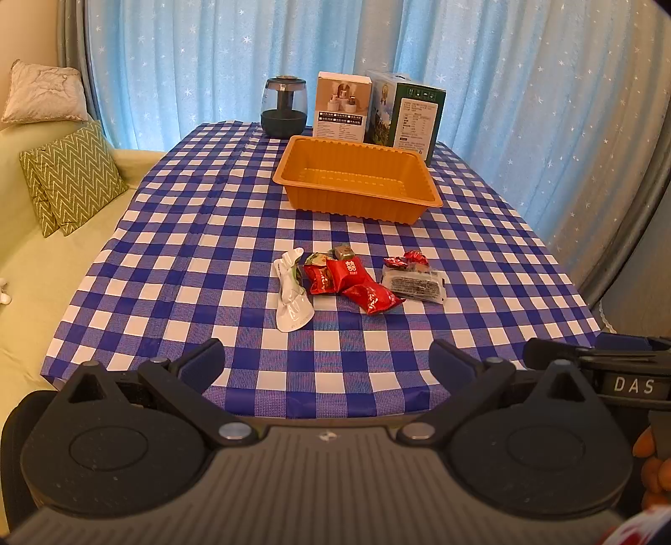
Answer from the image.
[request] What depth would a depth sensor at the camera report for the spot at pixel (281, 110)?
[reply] 75.2 centimeters
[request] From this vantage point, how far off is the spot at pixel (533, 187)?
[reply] 95.3 centimeters
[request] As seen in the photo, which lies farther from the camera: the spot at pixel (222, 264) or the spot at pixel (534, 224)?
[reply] the spot at pixel (534, 224)
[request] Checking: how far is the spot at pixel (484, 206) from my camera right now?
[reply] 61.5 centimeters
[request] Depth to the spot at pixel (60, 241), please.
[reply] 86.9 centimeters
